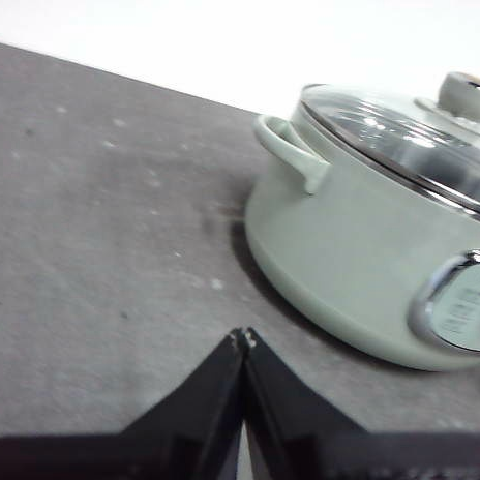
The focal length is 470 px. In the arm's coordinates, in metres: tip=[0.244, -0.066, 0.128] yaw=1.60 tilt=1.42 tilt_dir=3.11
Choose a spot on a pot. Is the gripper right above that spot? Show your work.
Pot: at (368, 258)
Where the gripper would land: below the picture
Error right in the picture ≈ 0.101 m
Error up in the picture ≈ 0.160 m
Picture right, in the arm's axes = (cos(yaw), sin(yaw)) = (cos(1.60), sin(1.60)) = (-0.029, 1.000)
Picture up, in the arm's axes = (-sin(yaw), cos(yaw)) = (-1.000, -0.029)
Move = error right × picture right + error up × picture up = 0.101 × (-0.029, 1.000) + 0.160 × (-1.000, -0.029) = (-0.163, 0.096) m
Goal = tip + move = (0.244, -0.066) + (-0.163, 0.096) = (0.081, 0.030) m
Length of the move = √((-0.163)² + 0.096²) = 0.189 m
Lined up (within 0.02 m)? 0.189 ≥ 0.02, so no
